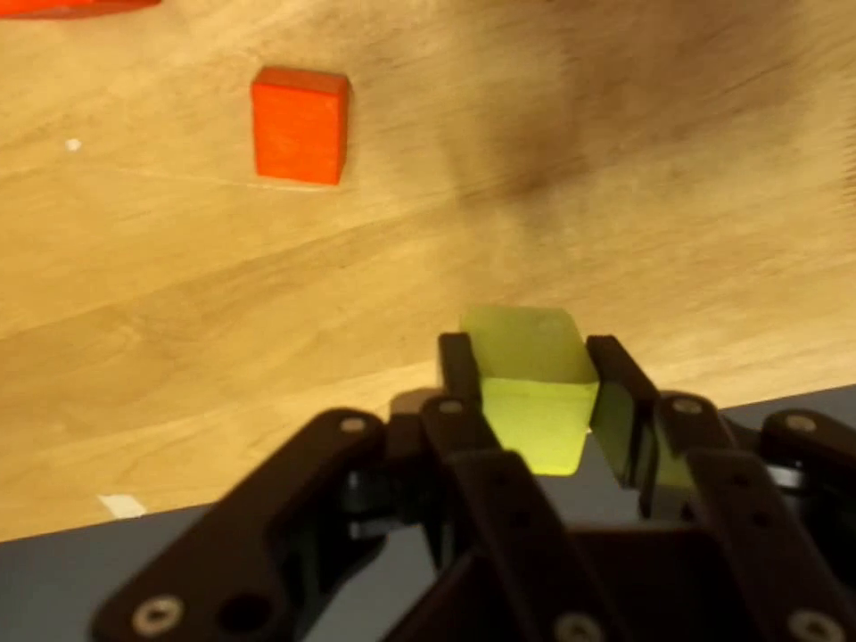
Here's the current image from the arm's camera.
Always grabbing the rightmost remaining item in view, which of the green block located at (535, 364) or the orange-red block located at (297, 96) gets picked second?
(A) the green block (B) the orange-red block
(B) the orange-red block
In a vertically flipped version of this photo, is the orange-red block located at (297, 96) on the left or right?
(A) right (B) left
(B) left
